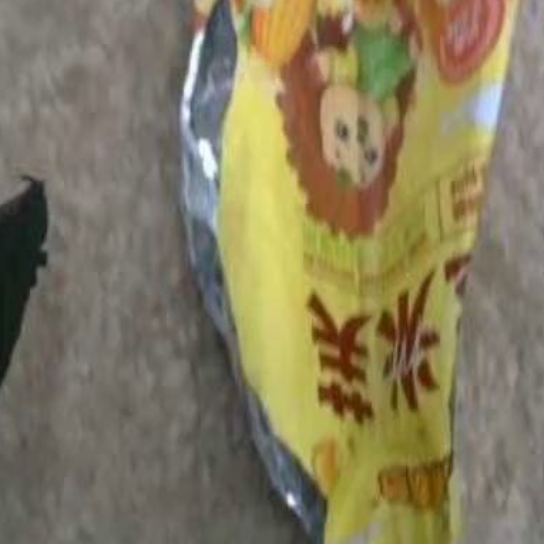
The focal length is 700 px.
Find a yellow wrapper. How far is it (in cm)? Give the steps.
Location: (353, 274)
Edge pixels: (188, 245), (465, 280)
Apparent size = √((465 - 188)² + (280 - 245)²) = 279 px
Real size ≈ 6.1 cm
Distance = focal length × real size / apparent size = 700 × 6.1 / 279 = 15.3 cm
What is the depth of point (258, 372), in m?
0.150
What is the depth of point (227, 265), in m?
0.154
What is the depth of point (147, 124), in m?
0.182
